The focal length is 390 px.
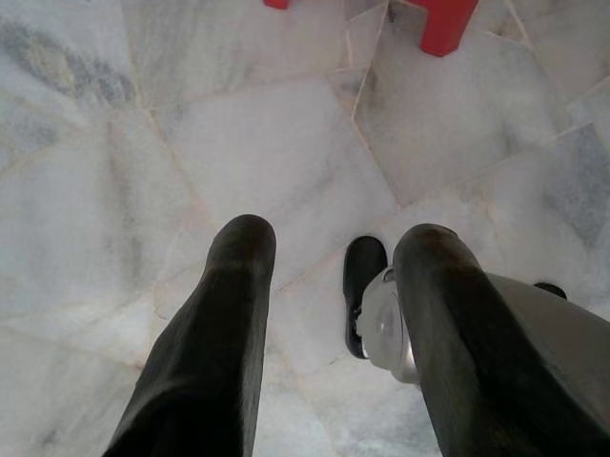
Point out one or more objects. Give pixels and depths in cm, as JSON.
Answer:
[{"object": "floor", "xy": [113, 143], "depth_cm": 67.0}]

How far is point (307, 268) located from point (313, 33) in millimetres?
398

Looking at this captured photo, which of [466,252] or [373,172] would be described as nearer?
[466,252]

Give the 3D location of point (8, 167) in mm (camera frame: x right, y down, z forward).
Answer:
(-531, -111, 684)

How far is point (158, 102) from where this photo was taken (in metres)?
0.664

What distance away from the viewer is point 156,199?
26.23 inches

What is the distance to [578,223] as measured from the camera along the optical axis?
2.082 ft

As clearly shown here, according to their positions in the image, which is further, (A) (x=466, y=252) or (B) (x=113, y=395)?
(B) (x=113, y=395)

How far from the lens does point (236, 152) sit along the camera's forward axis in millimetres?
657

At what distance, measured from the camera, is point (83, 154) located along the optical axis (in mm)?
674

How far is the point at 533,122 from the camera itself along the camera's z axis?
2.089 ft

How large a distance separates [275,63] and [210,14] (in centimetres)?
14.3

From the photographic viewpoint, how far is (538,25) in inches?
25.03

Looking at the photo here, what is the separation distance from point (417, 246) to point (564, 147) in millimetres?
684

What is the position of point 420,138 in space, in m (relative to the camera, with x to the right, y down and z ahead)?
(0.190, -0.151, 0.644)

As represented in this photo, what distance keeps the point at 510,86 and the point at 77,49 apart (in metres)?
0.746

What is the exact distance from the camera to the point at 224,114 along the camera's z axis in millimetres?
658
